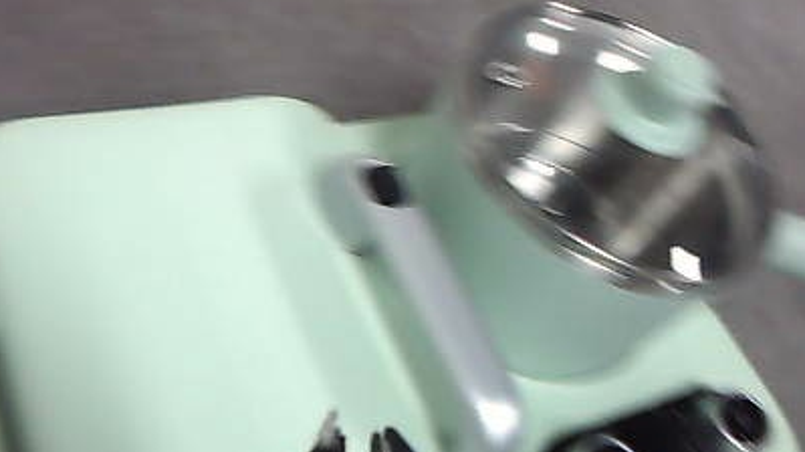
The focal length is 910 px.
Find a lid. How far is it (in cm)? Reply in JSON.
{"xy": [602, 128], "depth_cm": 40.0}
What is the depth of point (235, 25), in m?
0.575
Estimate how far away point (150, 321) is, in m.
0.335
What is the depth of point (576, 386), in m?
0.428
